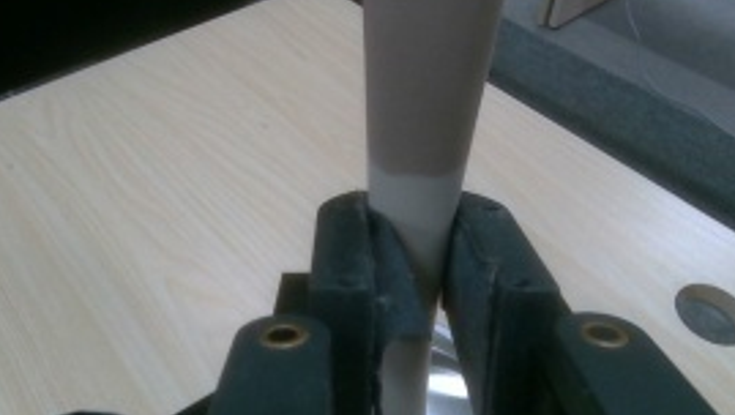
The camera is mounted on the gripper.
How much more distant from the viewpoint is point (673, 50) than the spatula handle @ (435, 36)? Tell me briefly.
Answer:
Something like 1.700 m.
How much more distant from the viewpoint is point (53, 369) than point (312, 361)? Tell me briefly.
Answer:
Something like 0.300 m.
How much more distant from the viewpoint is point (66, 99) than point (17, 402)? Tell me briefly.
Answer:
Something like 0.188 m.
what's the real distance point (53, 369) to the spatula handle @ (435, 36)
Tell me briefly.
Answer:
Close to 0.379 m.
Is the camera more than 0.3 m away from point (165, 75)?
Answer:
yes
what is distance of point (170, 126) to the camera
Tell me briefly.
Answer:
Approximately 0.521 m.
